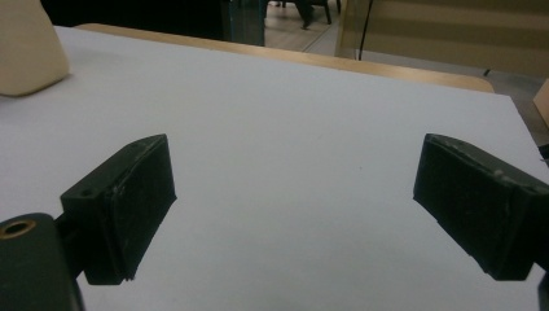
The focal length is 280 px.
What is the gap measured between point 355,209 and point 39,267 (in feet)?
0.564

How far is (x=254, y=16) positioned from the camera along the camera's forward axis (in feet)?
6.265

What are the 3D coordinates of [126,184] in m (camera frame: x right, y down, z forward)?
(-0.036, 0.007, 0.068)

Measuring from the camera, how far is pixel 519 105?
172.6 centimetres

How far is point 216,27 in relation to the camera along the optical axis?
1509 millimetres

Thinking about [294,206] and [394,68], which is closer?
[294,206]

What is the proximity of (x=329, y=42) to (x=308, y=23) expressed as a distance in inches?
26.32

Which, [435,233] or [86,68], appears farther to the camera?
[86,68]

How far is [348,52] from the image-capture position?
1.510 m

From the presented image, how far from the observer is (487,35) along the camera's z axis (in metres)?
1.203

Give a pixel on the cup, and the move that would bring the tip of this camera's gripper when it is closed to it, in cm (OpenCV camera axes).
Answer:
(25, 52), offset (-27.8, -12.1, 19.1)

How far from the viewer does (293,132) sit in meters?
0.262

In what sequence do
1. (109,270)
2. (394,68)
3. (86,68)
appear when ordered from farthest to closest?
(394,68), (86,68), (109,270)

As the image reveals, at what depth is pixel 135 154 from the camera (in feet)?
0.255

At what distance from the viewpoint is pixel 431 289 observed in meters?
0.146

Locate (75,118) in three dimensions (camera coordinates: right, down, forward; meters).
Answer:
(-0.200, -0.038, 0.283)

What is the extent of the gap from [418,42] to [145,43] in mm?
1292

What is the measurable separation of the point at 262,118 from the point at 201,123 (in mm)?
60
